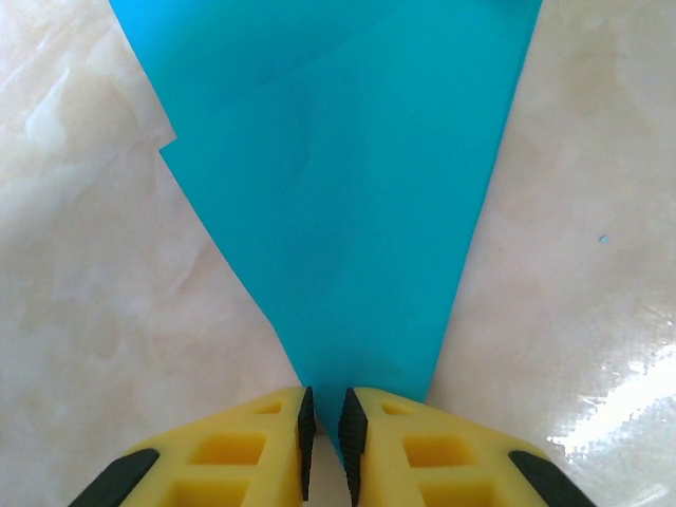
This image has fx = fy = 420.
What's the z-distance of the paper near (359, 190) from the camera, in cm? Digits only.

8.5

Which one, up or down in the camera frame, makes the tool point straight at the paper near (359, 190)?

up

